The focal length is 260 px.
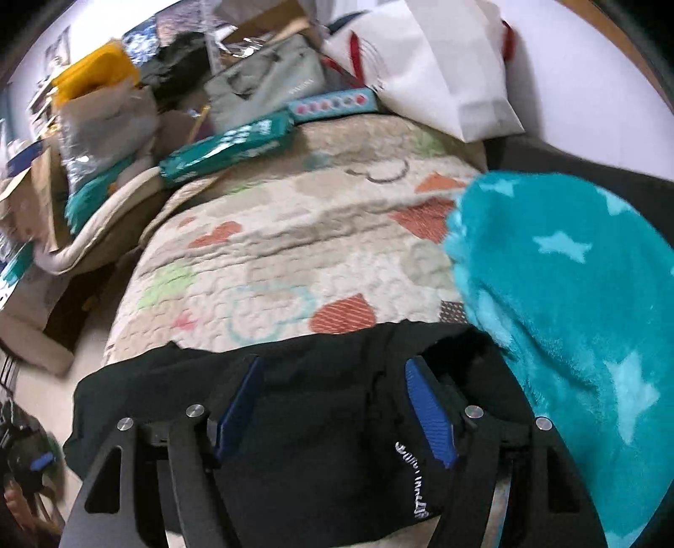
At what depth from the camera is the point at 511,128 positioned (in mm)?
334

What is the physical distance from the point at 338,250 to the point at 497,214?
18.9cm

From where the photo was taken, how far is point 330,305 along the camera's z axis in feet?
0.87

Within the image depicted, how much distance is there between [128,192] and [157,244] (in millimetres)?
195

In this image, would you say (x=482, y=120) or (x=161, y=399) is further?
(x=482, y=120)

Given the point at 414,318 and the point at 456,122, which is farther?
the point at 456,122

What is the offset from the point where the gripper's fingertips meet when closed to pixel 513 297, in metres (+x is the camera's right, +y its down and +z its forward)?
(0.122, -0.032, 0.016)

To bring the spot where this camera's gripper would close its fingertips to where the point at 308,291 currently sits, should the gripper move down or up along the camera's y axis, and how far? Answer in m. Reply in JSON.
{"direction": "up", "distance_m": 0.035}

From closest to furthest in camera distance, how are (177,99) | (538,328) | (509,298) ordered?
(538,328) < (509,298) < (177,99)

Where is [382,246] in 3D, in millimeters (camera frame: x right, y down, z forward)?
(59, -52, 306)

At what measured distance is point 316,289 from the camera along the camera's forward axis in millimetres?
283

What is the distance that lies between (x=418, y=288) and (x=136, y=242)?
65.4cm

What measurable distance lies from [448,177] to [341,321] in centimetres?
32.8

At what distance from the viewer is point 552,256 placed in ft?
0.46

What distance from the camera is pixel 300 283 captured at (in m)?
0.29

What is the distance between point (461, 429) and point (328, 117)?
2.092 ft

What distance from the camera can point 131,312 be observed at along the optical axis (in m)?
0.30

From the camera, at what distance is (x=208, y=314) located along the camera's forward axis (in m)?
0.28

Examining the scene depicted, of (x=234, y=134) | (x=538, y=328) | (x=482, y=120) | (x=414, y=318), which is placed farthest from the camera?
(x=234, y=134)

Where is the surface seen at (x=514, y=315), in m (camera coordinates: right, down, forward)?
(0.124, 0.018, 0.145)

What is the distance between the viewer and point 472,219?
0.21 metres

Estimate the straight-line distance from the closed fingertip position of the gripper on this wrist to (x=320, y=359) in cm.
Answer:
5.7

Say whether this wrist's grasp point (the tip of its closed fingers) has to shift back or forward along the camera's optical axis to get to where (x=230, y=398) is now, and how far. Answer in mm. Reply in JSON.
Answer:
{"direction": "back", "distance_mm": 53}

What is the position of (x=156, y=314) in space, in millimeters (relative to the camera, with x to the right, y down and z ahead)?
(-232, 32, 283)

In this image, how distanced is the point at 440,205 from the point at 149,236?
0.59 meters

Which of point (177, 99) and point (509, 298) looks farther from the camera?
point (177, 99)

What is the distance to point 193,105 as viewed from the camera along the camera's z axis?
67.3cm
